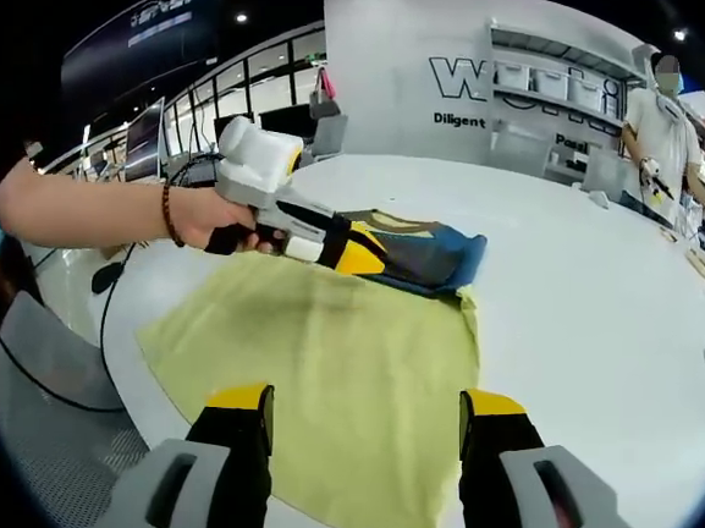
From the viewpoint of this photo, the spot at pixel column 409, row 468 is 12.8 centimetres away.
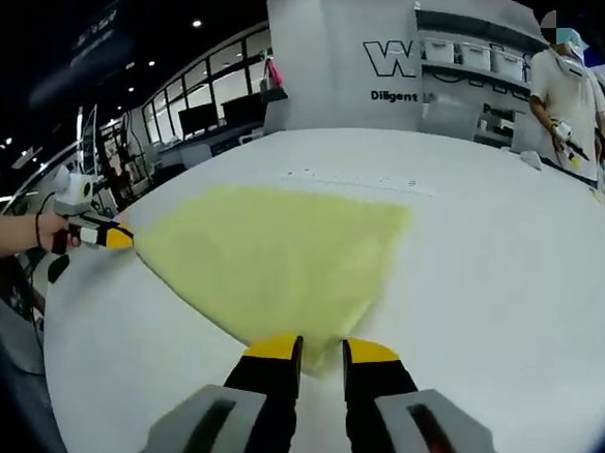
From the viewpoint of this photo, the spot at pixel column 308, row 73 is 214.4 centimetres away.
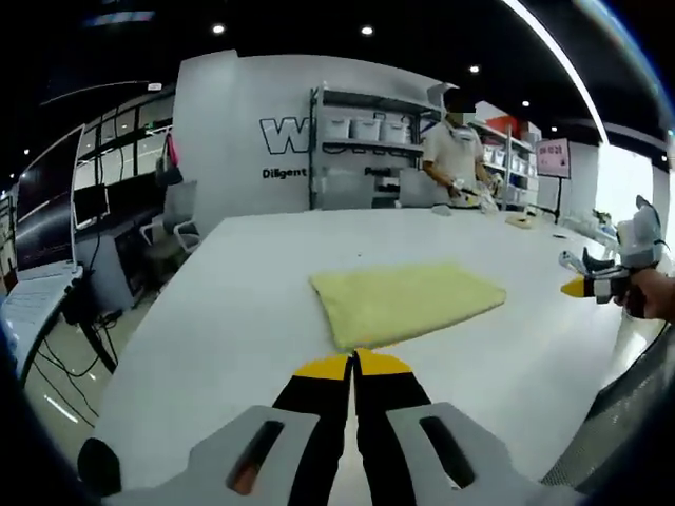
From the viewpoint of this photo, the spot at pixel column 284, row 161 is 242.9 centimetres away.
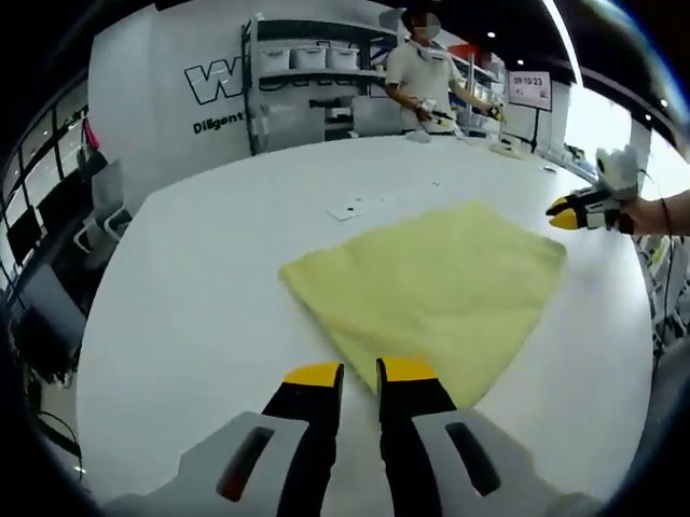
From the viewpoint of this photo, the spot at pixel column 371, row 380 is 13.9 centimetres away.
